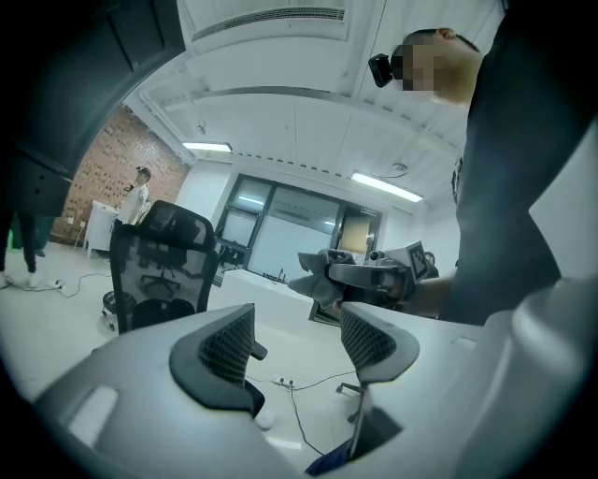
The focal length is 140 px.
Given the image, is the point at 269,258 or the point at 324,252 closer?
the point at 324,252

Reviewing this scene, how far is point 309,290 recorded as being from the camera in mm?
194

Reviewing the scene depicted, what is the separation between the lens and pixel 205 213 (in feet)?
9.28

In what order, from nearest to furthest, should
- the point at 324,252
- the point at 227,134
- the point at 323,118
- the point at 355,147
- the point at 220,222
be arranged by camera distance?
the point at 324,252 < the point at 323,118 < the point at 355,147 < the point at 227,134 < the point at 220,222

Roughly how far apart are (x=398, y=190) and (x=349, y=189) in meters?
1.06

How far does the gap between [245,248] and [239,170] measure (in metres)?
1.94

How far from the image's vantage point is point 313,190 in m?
3.14

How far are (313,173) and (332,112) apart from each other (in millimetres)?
1418

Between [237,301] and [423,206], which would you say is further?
[423,206]

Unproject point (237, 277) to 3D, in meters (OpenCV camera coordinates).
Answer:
(-0.963, 0.672, 2.105)

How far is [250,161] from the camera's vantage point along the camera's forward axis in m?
2.93

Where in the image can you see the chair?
(158, 270)

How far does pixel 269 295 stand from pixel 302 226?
1637 millimetres

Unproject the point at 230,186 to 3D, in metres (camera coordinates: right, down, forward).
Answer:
(-1.638, -1.183, 3.125)

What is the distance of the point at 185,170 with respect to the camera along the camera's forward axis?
2.94m

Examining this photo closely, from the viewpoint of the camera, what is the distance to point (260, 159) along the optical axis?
2.93 metres

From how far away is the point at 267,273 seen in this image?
294.6cm

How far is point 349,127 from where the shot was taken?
1598mm

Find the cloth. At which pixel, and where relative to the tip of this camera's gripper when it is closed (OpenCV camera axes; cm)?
(320,278), offset (2.3, 0.7, 8.1)
